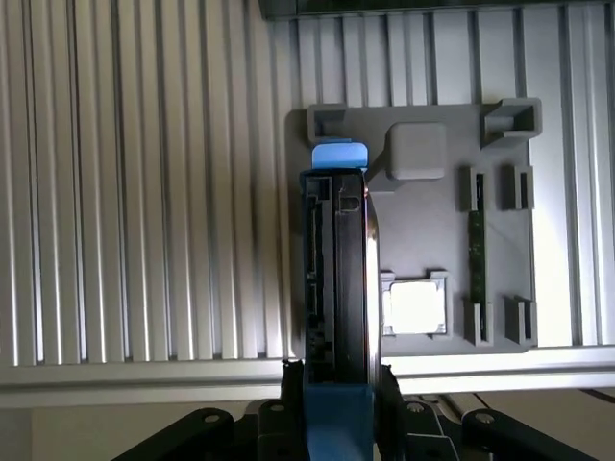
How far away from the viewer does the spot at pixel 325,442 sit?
Its depth is about 10.8 cm.

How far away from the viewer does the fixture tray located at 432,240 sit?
Its depth is about 32.0 cm.

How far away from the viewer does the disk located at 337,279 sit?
Its depth is about 11.3 cm.

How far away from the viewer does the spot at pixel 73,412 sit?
Its depth is about 33.5 cm.

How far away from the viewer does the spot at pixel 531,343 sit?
Its depth is about 29.8 cm.

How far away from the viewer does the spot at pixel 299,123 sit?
Its depth is about 32.8 cm.

